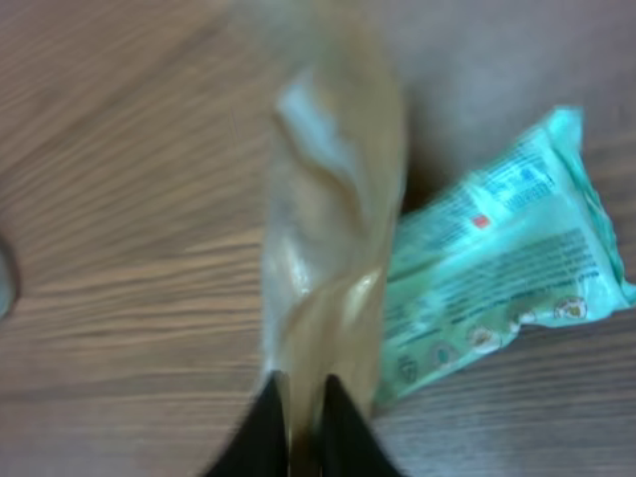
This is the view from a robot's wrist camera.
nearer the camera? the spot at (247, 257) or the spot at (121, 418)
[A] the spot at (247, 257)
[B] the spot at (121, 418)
A

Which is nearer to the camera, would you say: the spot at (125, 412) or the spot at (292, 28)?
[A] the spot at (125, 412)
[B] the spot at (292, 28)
B

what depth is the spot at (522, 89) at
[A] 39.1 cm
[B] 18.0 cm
B

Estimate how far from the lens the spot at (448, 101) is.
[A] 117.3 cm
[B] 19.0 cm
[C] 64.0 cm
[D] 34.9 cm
B

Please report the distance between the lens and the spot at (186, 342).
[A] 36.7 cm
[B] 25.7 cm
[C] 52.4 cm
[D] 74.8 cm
B

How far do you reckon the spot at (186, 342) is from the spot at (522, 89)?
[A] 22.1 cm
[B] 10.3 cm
A

